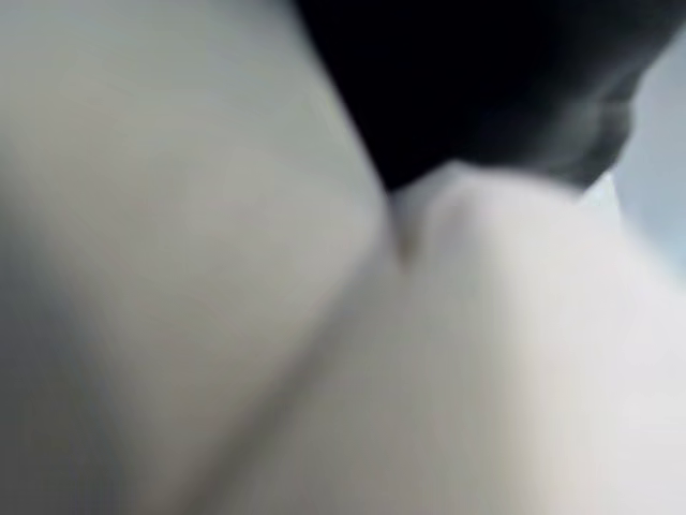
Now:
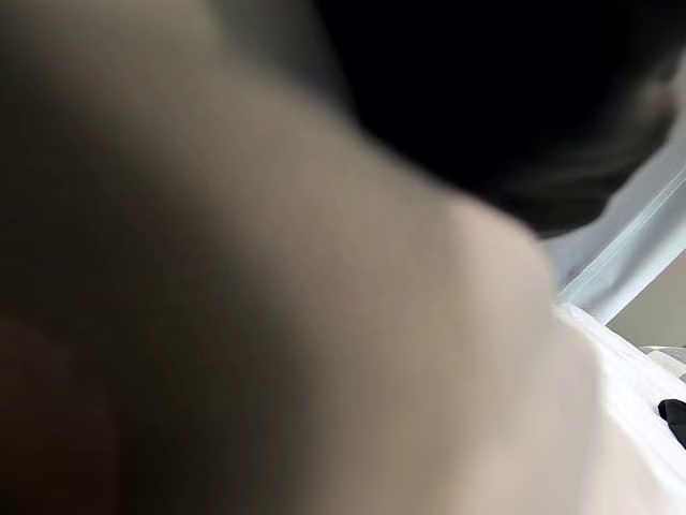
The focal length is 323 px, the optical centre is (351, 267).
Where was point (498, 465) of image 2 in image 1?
out of view
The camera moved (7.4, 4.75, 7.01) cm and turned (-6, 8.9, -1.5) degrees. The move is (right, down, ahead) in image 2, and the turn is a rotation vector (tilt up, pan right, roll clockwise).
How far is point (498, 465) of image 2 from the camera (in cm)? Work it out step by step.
Same point in image 1: out of view, so can't triangulate
Depth by eye ≈ 6.7 cm
